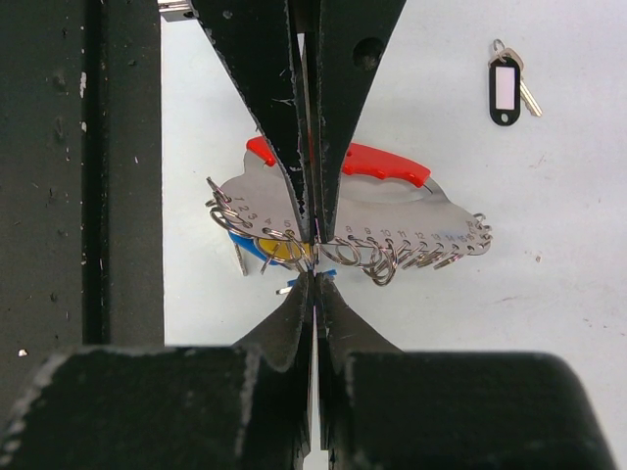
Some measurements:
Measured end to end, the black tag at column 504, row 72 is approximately 48 mm.
